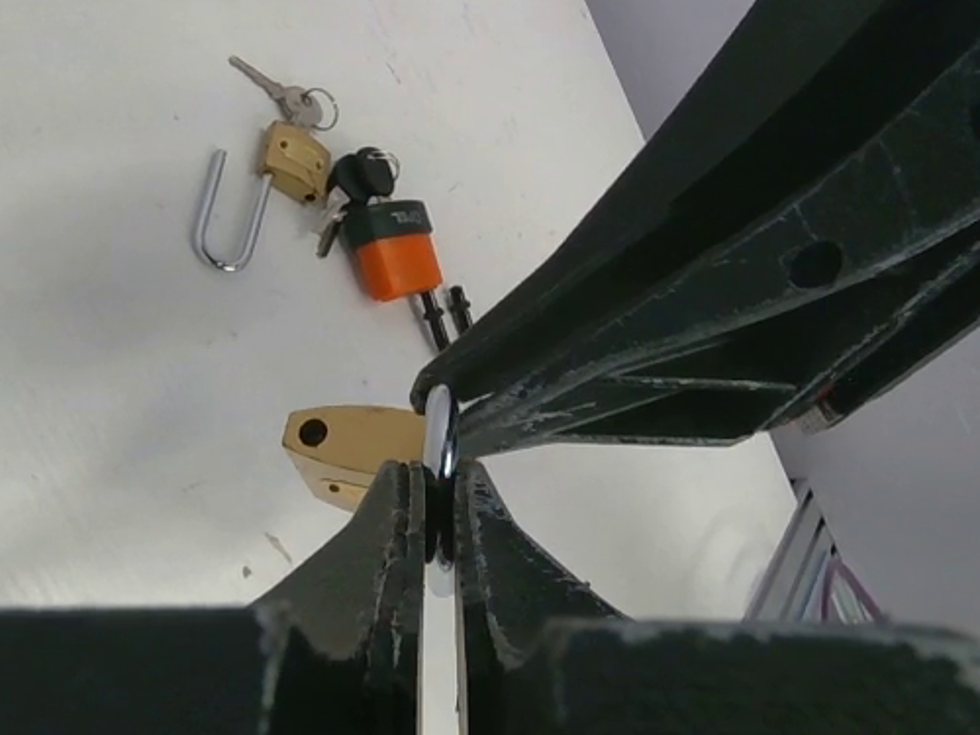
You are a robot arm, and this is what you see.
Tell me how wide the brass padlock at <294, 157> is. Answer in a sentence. That'd be about 30 mm.
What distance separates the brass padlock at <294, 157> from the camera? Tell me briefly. 329 mm or so.
